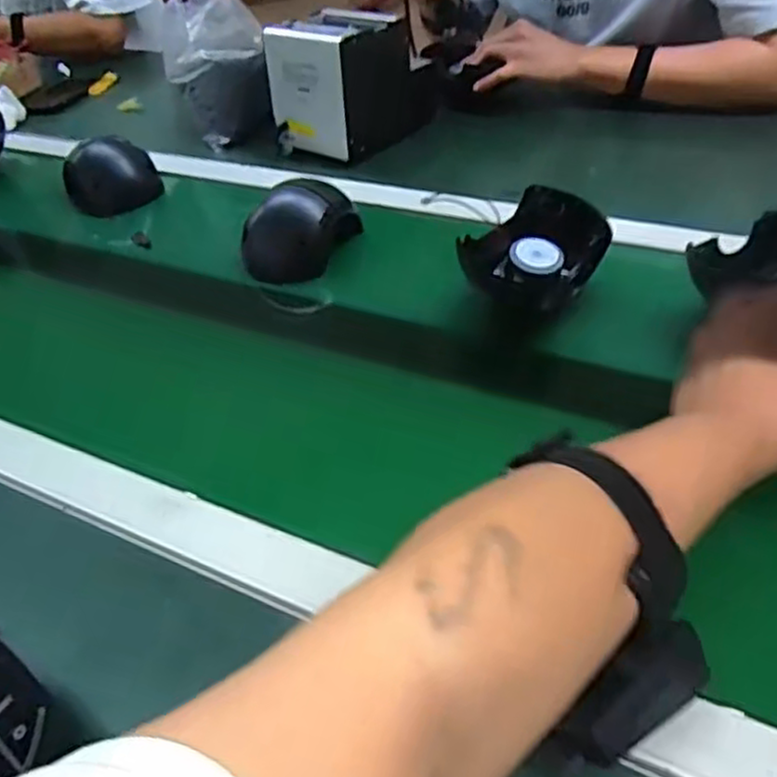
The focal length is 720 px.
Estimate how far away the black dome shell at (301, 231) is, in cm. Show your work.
Edges: (338, 189), (254, 280)
Actual span ≈ 12.5 cm
Span in the image = √((338 - 254)² + (280 - 189)²) = 124 px
Distance from the camera = focal length × actual span / span in the image = 720 × 12.5 / 124 = 72.6 cm
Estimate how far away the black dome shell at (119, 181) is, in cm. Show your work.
Edges: (62, 176), (161, 177)
Actual span ≈ 12.2 cm
Span in the image = √((161 - 62)² + (177 - 176)²) = 99 px
Distance from the camera = focal length × actual span / span in the image = 720 × 12.2 / 99 = 88.7 cm
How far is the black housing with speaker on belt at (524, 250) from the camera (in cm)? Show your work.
Edges: (482, 293), (597, 208)
Actual span ≈ 12.1 cm
Span in the image = √((597 - 482)² + (293 - 208)²) = 143 px
Distance from the camera = focal length × actual span / span in the image = 720 × 12.1 / 143 = 60.9 cm
